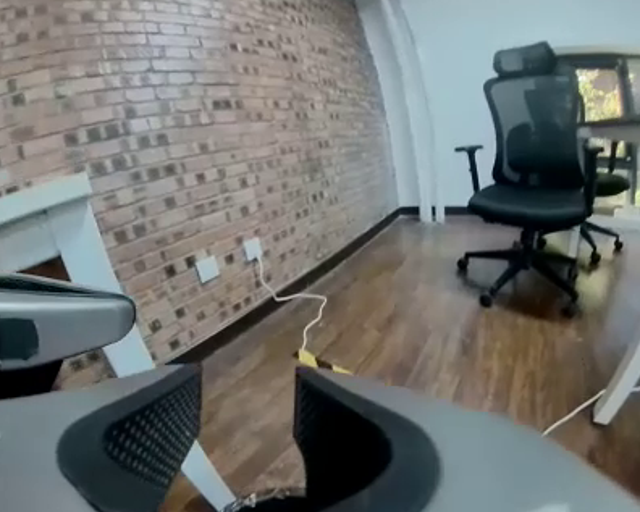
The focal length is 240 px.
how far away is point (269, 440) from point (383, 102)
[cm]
260.5 centimeters

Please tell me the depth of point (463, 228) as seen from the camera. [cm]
192.2 centimeters

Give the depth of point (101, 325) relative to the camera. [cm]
8.8 centimeters

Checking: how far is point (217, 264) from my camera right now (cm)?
93.3 centimeters

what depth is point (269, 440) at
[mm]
591 millimeters

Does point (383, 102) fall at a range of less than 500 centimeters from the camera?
yes

